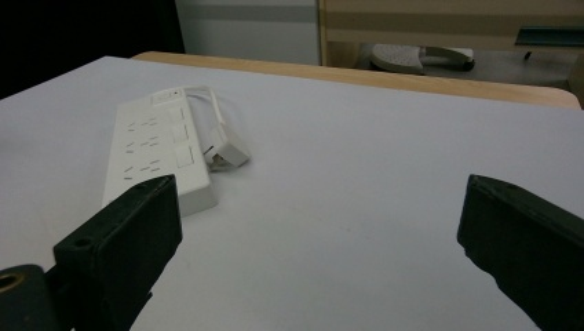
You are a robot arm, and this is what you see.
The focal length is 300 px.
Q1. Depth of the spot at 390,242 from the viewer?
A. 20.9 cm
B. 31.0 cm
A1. A

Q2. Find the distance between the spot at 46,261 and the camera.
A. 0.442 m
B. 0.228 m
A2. B

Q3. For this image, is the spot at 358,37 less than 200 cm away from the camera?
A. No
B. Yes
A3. B

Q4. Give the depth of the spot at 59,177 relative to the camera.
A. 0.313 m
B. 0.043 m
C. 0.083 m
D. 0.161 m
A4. A

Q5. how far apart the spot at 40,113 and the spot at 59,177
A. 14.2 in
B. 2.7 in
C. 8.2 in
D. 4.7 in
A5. C

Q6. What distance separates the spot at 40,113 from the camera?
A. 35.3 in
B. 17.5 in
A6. B

